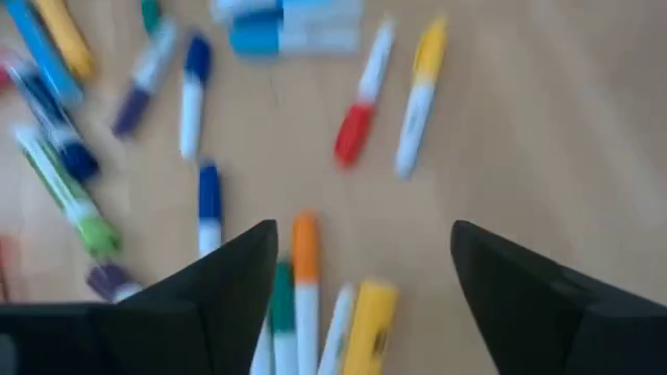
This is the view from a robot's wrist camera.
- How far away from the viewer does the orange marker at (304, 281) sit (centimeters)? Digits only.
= 17.4
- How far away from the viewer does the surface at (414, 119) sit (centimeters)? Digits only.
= 18.2
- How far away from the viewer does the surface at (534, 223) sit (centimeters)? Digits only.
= 16.1
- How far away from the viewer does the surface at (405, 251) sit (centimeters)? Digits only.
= 17.2
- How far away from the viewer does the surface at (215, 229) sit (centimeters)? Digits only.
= 19.5
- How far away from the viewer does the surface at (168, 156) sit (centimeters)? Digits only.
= 21.6
